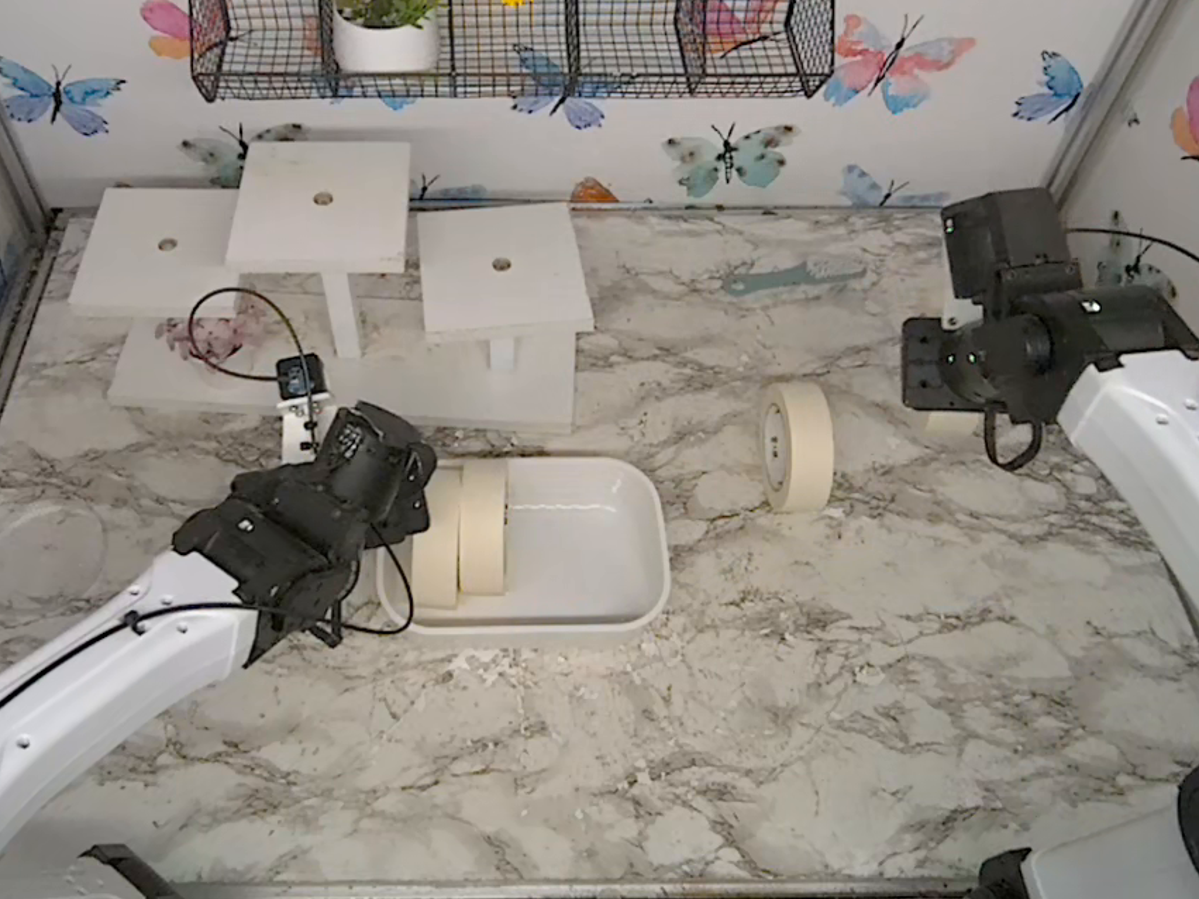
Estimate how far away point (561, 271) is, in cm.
96.6
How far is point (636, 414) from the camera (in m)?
1.064
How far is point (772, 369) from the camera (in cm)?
109.9
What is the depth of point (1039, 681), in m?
0.893
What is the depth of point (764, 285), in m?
1.179
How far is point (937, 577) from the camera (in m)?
0.952
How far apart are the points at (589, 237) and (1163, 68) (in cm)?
60.7
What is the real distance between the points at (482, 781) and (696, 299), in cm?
55.2
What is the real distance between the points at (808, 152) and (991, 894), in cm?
76.7
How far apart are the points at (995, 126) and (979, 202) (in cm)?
59.7
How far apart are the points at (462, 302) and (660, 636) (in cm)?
33.6
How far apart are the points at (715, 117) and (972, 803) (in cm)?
71.2
